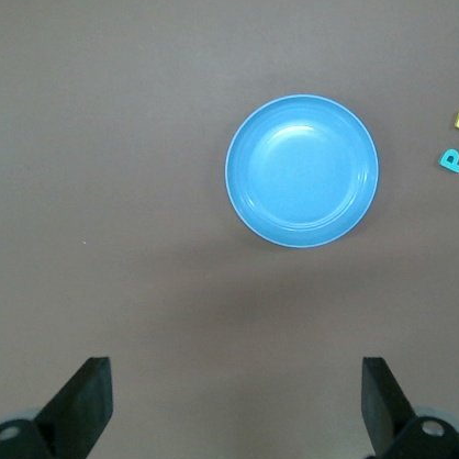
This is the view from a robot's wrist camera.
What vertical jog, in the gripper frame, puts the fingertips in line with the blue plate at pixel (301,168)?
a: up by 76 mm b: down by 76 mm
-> a
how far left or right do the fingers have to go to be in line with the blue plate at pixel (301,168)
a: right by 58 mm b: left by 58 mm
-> a
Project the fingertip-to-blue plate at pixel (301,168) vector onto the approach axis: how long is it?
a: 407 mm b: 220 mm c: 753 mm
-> a
